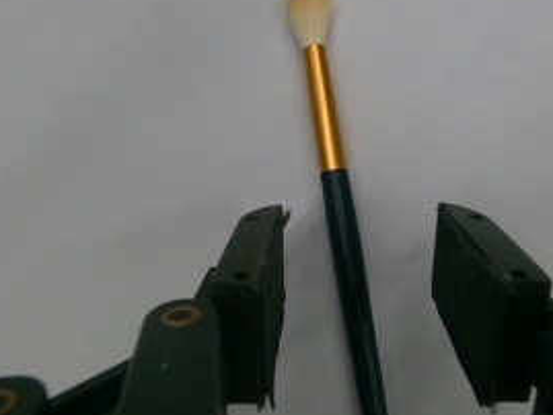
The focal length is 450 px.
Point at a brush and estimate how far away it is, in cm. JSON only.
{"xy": [309, 7], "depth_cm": 12.4}
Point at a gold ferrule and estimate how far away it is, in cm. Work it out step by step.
Location: (325, 118)
Opposite edges: (312, 45), (333, 169)
Size in the image = √((333 − 312)² + (169 − 45)²) = 126 px
Physical size ≈ 3.5 cm
Depth = focal length × physical size / size in the image = 450 × 3.5 / 126 = 12.5 cm
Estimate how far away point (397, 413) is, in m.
0.119
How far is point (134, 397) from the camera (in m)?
0.053
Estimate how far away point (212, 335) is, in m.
0.064
